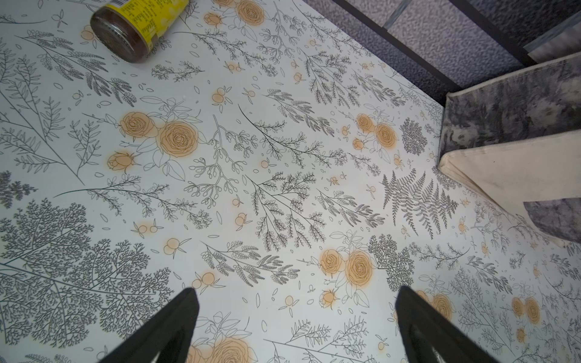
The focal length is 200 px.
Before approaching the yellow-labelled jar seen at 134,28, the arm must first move 0.15 metres to the left and 0.12 metres up.
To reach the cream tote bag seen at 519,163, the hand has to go right.
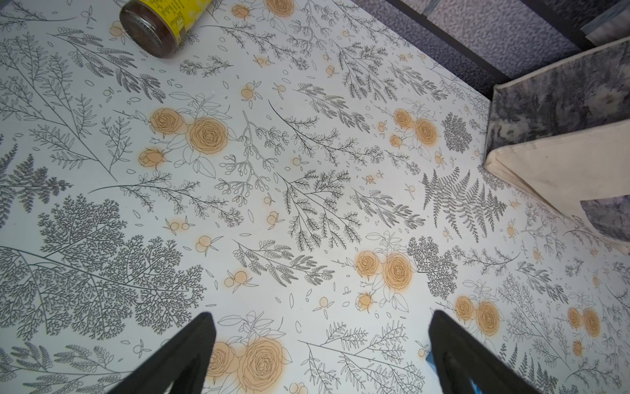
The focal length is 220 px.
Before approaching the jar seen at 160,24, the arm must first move 0.15 metres to the left and 0.13 metres up.
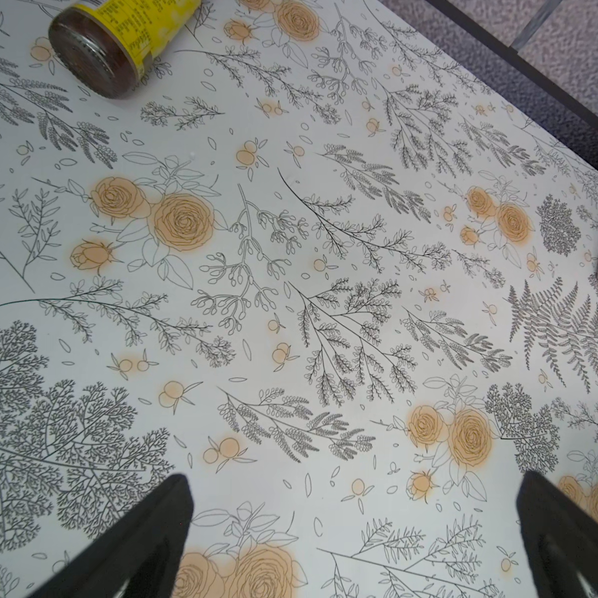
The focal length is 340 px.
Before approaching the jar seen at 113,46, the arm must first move 0.14 metres to the left and 0.12 metres up.
